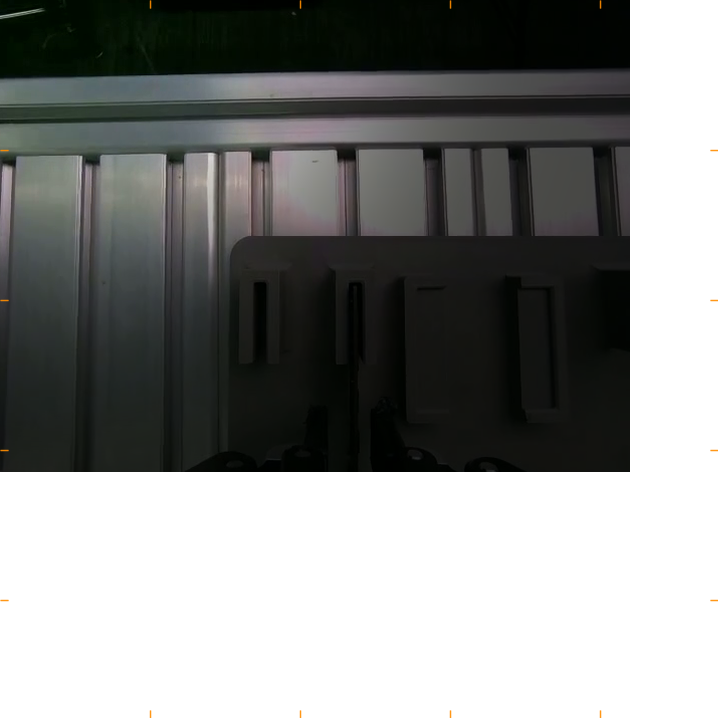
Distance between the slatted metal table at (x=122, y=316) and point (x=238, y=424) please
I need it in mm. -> 70mm
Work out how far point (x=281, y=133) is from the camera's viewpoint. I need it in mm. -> Roughly 182mm from the viewpoint.
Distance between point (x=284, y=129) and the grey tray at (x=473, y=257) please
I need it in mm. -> Somewhere around 102mm.
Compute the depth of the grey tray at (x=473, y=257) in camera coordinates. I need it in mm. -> 174mm.
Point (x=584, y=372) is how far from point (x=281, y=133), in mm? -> roughly 170mm
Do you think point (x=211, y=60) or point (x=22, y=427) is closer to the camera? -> point (x=22, y=427)
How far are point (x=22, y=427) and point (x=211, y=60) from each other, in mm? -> About 982mm.
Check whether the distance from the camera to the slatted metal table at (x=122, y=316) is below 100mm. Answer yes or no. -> No.
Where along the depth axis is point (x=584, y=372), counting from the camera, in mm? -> It's roughly 172mm from the lens.
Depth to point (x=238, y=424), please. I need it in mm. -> About 168mm.
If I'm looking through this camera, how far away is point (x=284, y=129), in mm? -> The camera is 183mm from point (x=284, y=129).
